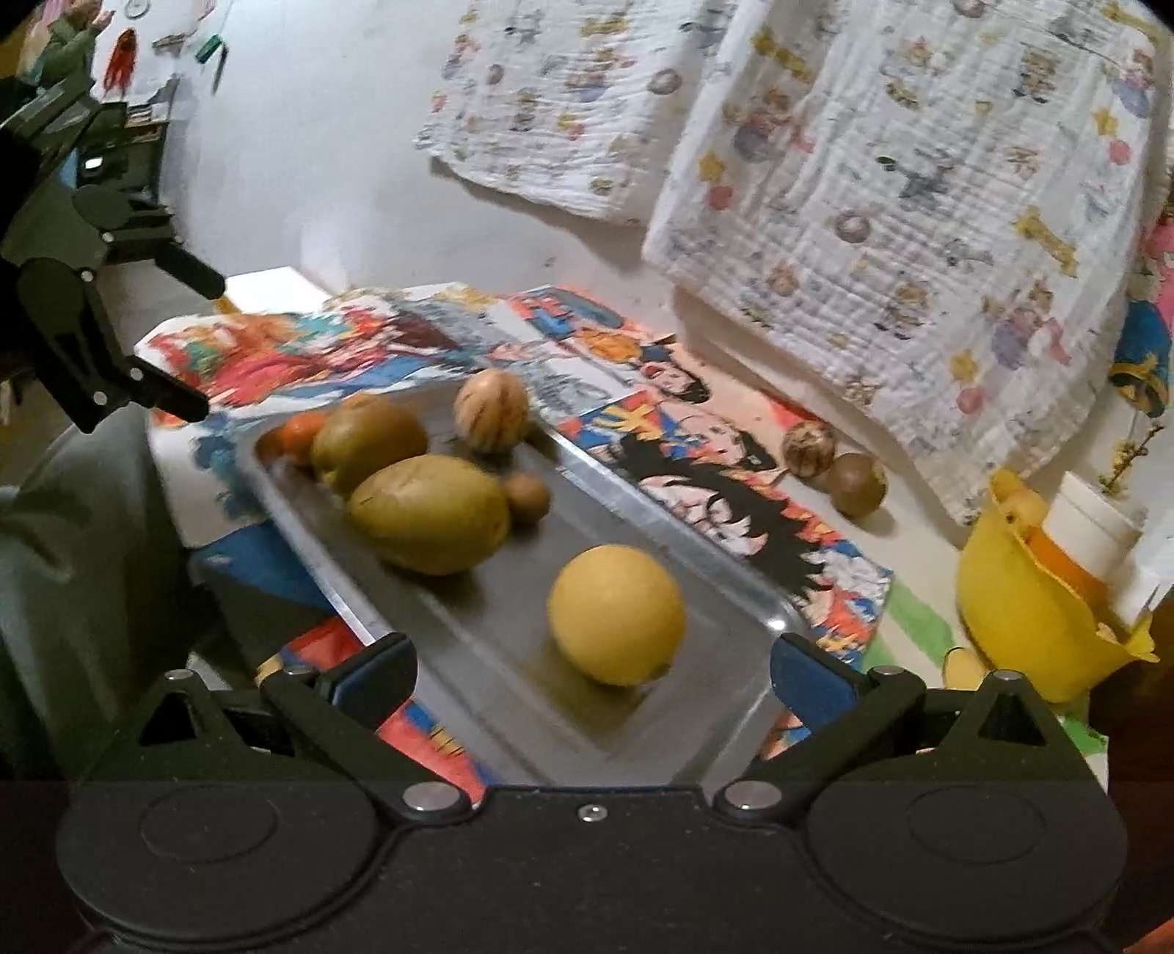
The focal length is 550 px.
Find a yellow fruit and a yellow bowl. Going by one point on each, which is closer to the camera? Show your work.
Yellow fruit: at (613, 607), depth ≈ 20.7 cm
Yellow bowl: at (1025, 617), depth ≈ 28.5 cm
Compare the depths: 20.7 < 28.5
Closer to the camera: yellow fruit
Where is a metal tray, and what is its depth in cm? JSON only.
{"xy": [495, 677], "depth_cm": 21.8}
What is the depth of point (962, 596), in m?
0.360
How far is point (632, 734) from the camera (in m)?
0.215
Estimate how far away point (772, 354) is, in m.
0.519
